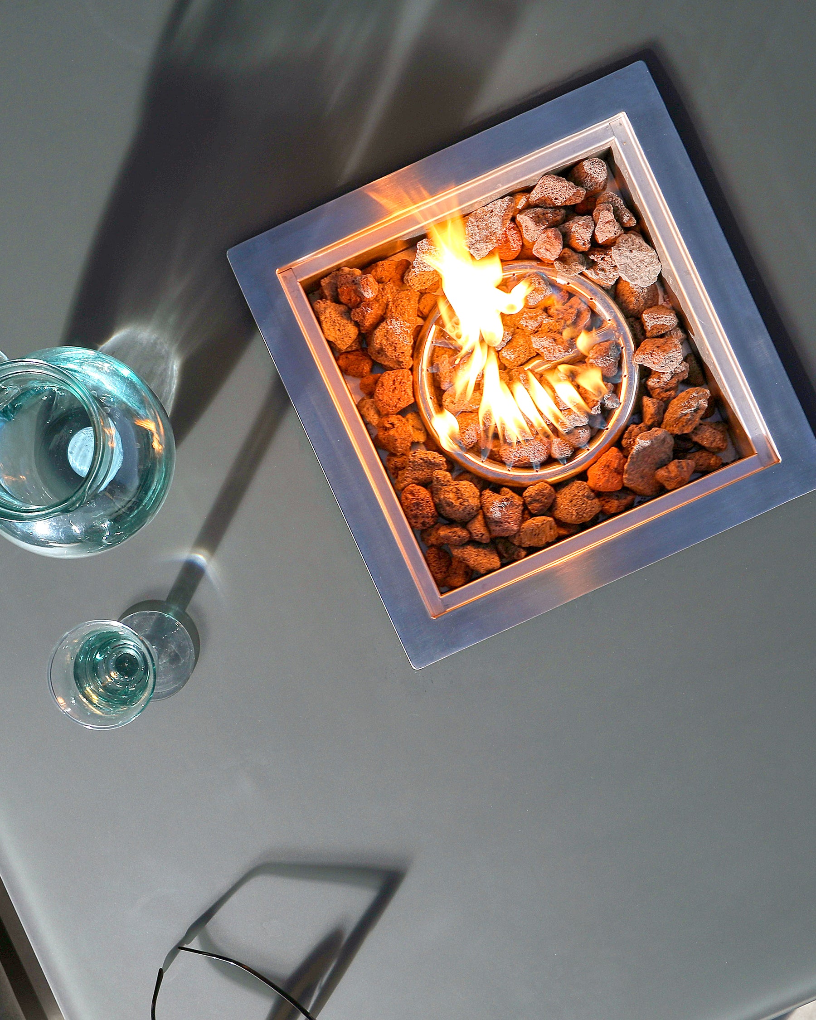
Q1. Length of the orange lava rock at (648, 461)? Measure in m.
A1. 0.051

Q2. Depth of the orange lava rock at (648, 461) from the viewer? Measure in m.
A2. 0.690

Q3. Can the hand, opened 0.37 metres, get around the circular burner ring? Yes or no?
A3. yes

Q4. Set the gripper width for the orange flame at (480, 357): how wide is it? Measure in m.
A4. 0.138

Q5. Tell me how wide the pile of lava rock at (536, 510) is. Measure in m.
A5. 0.277

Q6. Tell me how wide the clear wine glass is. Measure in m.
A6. 0.080

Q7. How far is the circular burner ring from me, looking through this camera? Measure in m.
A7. 0.707

